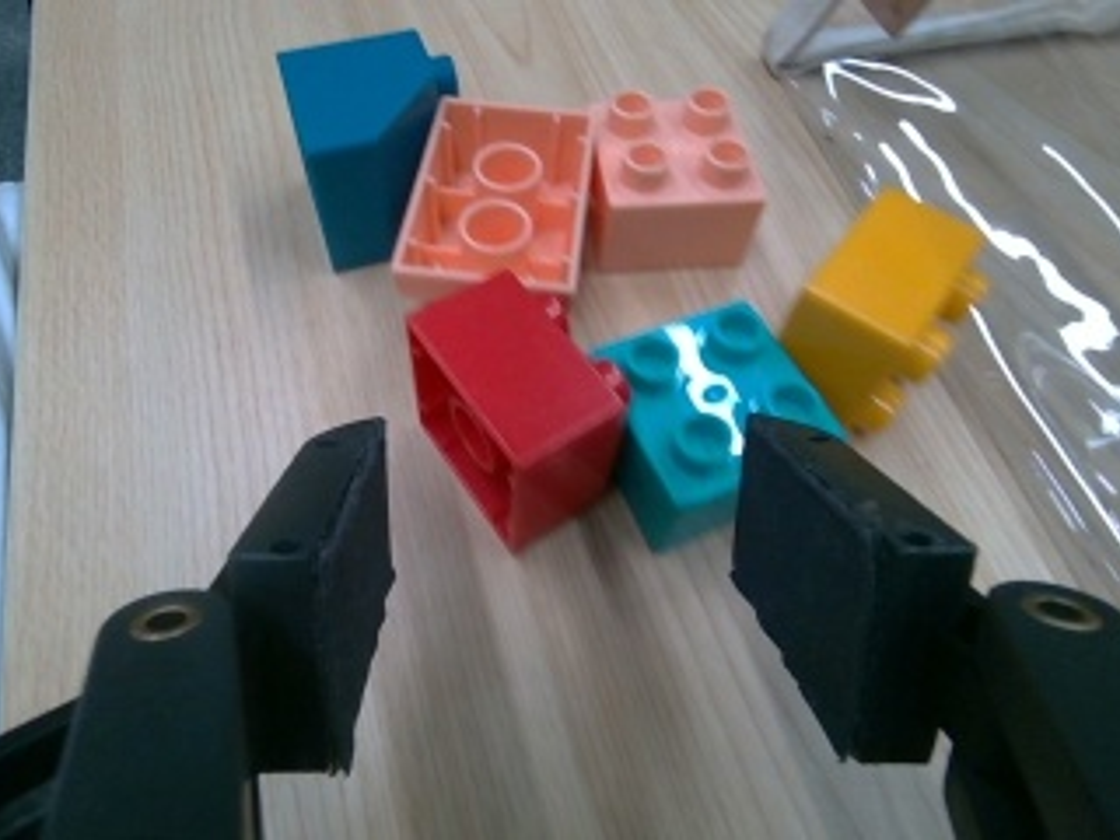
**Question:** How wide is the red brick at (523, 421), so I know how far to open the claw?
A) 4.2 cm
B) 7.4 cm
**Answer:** A) 4.2 cm

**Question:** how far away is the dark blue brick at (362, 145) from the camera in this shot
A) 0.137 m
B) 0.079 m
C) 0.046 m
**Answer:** A) 0.137 m

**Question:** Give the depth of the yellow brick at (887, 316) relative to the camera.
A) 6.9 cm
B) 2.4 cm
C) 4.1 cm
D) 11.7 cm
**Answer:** D) 11.7 cm

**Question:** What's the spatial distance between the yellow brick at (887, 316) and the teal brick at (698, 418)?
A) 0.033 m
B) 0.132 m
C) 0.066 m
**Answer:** A) 0.033 m

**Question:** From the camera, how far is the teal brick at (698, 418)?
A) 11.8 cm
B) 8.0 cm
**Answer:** A) 11.8 cm

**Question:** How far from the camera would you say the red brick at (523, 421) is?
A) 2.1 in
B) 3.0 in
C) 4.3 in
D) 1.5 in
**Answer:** C) 4.3 in

